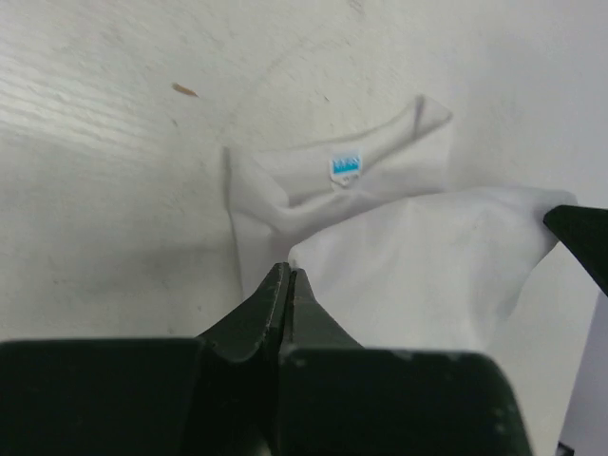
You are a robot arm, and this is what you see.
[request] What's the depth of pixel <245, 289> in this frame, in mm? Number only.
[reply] 227
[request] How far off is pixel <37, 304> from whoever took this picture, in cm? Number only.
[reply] 16.8
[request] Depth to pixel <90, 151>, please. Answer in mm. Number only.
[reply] 170
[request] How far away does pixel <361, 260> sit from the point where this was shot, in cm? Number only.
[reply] 20.3
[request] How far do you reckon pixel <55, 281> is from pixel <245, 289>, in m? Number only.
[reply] 0.098
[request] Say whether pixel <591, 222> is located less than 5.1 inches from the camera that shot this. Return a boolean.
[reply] False
